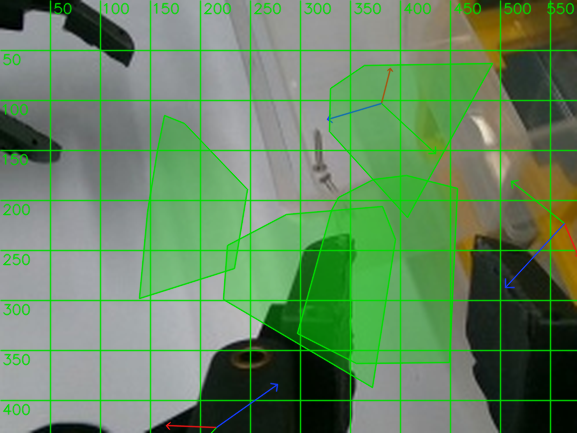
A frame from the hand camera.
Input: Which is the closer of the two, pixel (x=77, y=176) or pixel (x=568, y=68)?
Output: pixel (x=568, y=68)
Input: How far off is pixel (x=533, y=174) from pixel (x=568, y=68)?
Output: around 0.103 meters
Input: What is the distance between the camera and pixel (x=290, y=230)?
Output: around 0.367 meters
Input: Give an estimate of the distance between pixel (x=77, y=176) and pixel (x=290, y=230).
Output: around 0.170 meters
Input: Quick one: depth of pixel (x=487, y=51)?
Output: around 0.259 meters
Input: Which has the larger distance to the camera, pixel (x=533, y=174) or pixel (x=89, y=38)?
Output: pixel (x=89, y=38)
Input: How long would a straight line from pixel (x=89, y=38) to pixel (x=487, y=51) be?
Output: around 0.236 meters
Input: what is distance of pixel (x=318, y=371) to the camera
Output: around 0.074 meters
